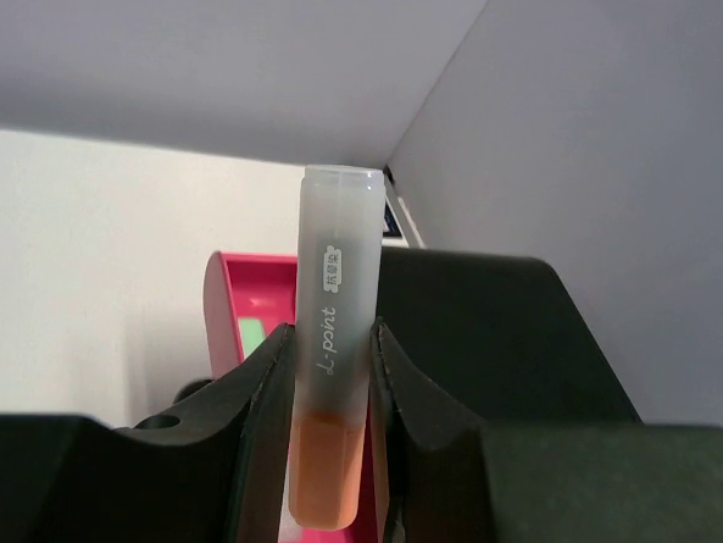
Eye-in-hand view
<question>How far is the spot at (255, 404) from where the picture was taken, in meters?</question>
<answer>0.085 meters.</answer>
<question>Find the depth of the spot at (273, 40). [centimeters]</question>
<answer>52.5 centimeters.</answer>
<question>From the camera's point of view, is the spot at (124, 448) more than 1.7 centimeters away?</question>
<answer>Yes.</answer>
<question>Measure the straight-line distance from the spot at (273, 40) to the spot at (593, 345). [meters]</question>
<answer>0.444 meters.</answer>
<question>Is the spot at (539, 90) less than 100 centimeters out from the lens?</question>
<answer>Yes.</answer>
